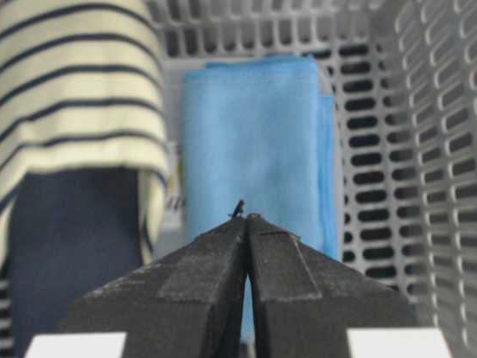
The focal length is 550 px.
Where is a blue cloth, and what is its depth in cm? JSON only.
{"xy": [255, 147], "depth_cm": 31.4}
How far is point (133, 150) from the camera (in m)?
0.291
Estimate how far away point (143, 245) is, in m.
0.322
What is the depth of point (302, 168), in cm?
31.1
